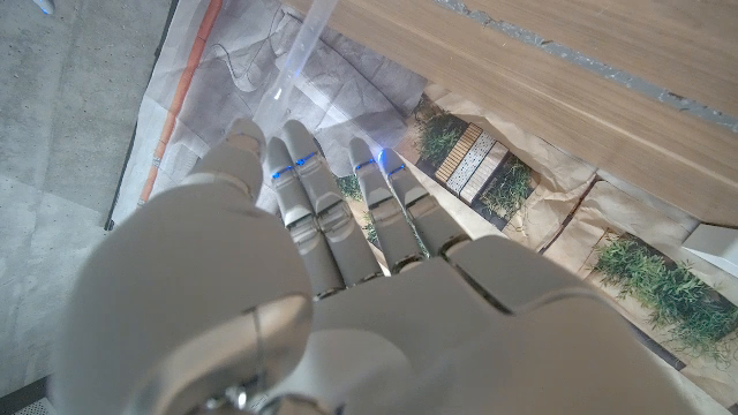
The point at 445,67 is how far from the point at 586,250?
(A) 38 centimetres
(B) 67 centimetres

A

The point at 103,175 is how far from the point at 607,180?
(A) 252 centimetres
(B) 134 centimetres

B

The point at 564,91 is how far from the point at 391,70?
(A) 35 centimetres
(B) 23 centimetres

A

How far is the point at 607,180 from where the picture was taken?
(A) 68 centimetres
(B) 101 centimetres
(C) 45 centimetres

C

Give the depth of the point at 564,91 relative to the camera.
(A) 15 centimetres
(B) 60 centimetres
(C) 30 centimetres
(D) 119 centimetres

C

Can you tell how much farther the camera is from the point at 103,175 than from the point at 586,250?
(A) 39 centimetres
(B) 23 centimetres
(C) 66 centimetres
(D) 111 centimetres

A

how about the point at 445,67, is it farther than 100 centimetres from the camera
(A) No
(B) Yes

A

